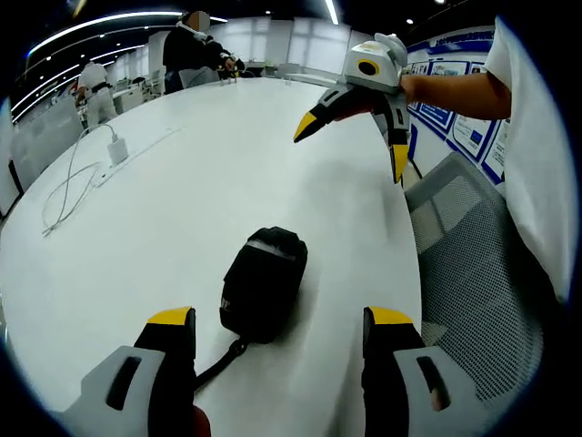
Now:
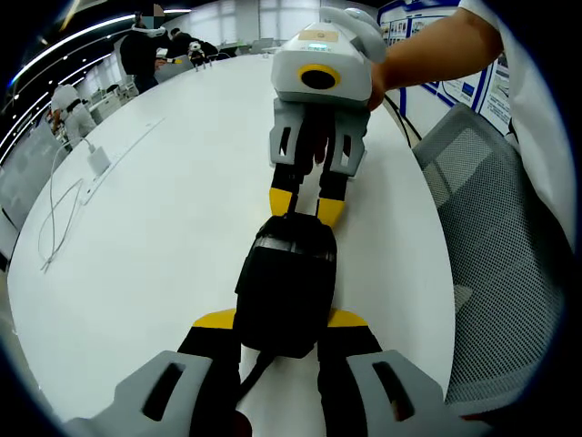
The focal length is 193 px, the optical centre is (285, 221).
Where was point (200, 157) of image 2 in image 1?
[215, 167]
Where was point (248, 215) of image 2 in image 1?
[248, 223]
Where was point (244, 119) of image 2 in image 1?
[258, 141]
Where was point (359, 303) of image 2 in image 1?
[330, 311]
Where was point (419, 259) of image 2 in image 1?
[392, 284]
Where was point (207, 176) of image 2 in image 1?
[219, 184]
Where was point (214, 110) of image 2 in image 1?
[233, 127]
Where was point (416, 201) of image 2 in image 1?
[398, 235]
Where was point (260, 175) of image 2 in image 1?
[264, 192]
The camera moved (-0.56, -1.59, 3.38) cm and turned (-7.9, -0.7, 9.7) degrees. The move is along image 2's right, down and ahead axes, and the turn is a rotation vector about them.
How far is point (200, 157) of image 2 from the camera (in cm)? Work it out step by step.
Match in image 1: (215, 167)
Lens distortion: too large to triangulate
Estimated depth: about 25.9 cm
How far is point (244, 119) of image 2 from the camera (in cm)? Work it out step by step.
Match in image 1: (258, 141)
Lens distortion: too large to triangulate
Estimated depth: about 33.1 cm
